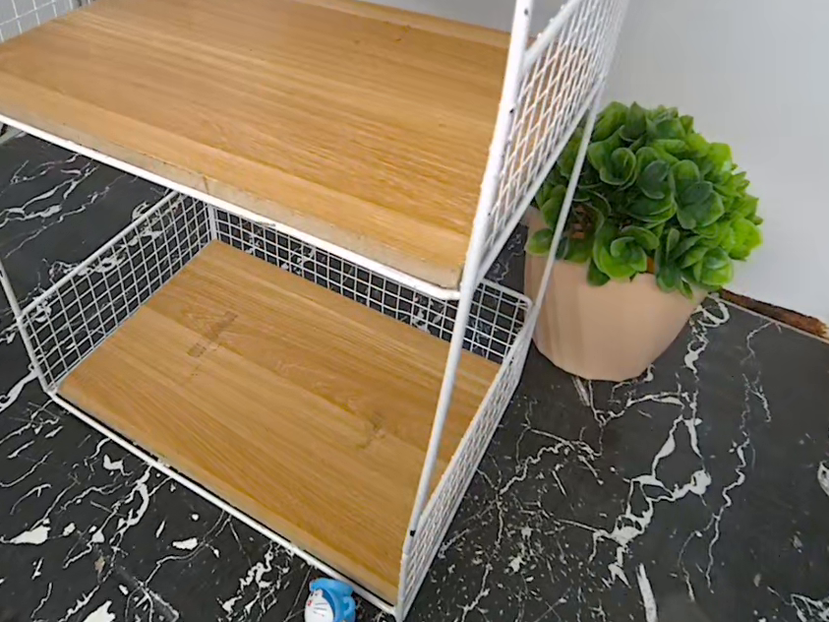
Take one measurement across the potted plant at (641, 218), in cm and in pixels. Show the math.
True span ~ 18.0 cm
Opposite edges: (537, 347), (706, 139)
Span in the image = sqrt((706 - 537)**2 + (347 - 139)**2) = 268 px
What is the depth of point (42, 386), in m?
0.491
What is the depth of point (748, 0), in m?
0.475
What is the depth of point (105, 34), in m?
0.371
